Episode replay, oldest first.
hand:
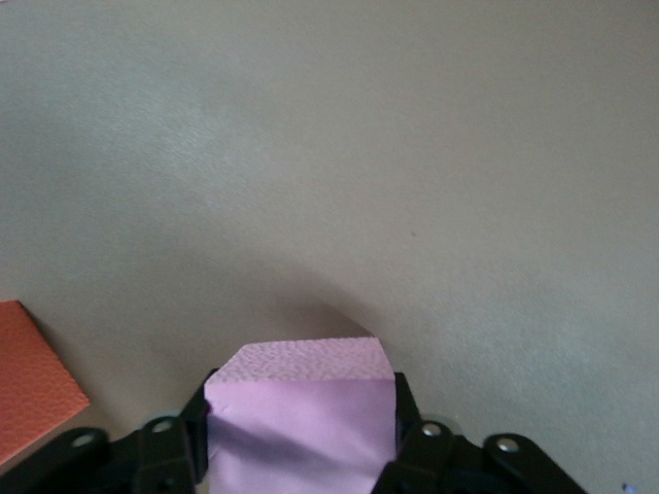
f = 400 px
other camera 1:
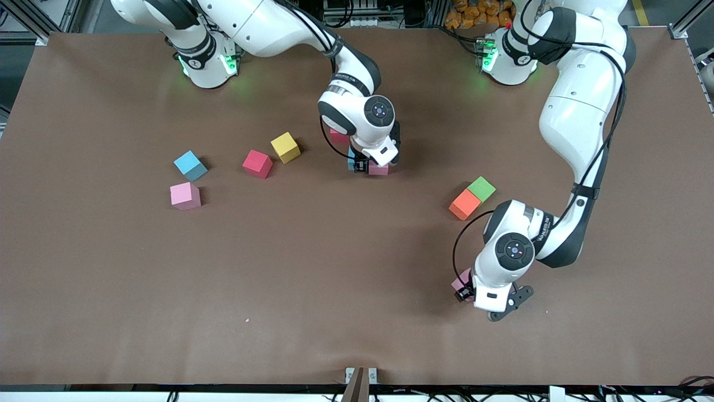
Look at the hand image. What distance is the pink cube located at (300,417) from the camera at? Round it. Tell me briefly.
It's roughly 13 cm from the lens.

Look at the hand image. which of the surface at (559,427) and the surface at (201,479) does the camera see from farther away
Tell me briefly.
It would be the surface at (559,427).

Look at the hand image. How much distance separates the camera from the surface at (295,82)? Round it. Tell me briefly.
I'd say 18 cm.

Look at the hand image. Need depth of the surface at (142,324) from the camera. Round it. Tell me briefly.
The surface at (142,324) sits about 18 cm away.

